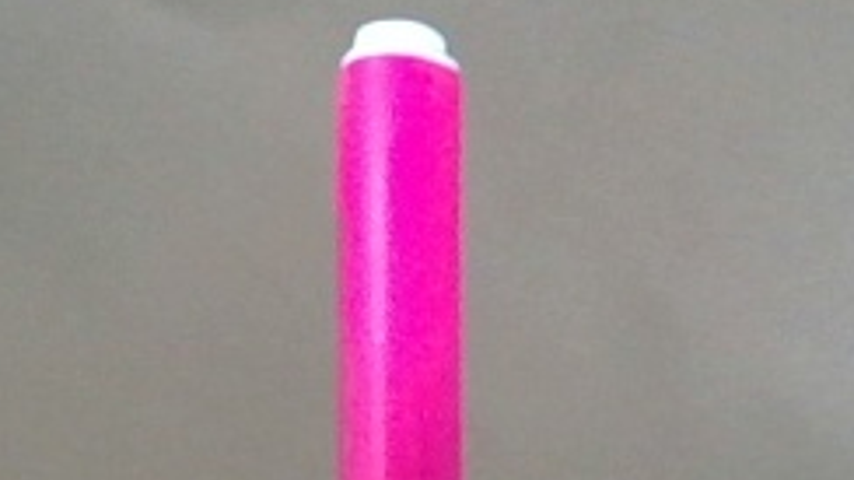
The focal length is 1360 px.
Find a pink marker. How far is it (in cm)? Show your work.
Pixel: (393, 82)
Endpoints: (341, 436), (460, 436)
Span in pixels = 460 - 341 = 119 px
Real span: about 1.3 cm
Distance = focal length * real span / span in pixels = 1360 * 1.3 / 119 = 14.9 cm
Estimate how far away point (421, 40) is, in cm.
15.8
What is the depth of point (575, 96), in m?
0.447
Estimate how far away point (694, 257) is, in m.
0.456
